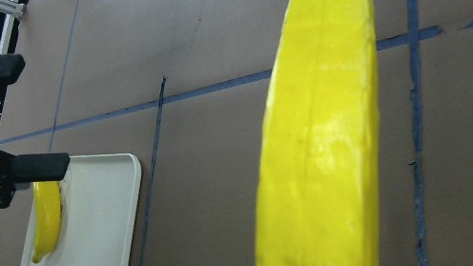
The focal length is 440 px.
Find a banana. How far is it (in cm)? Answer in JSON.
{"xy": [318, 185], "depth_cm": 12.0}
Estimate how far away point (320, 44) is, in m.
0.142
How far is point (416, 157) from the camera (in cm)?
36.3
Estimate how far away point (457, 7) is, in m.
0.368
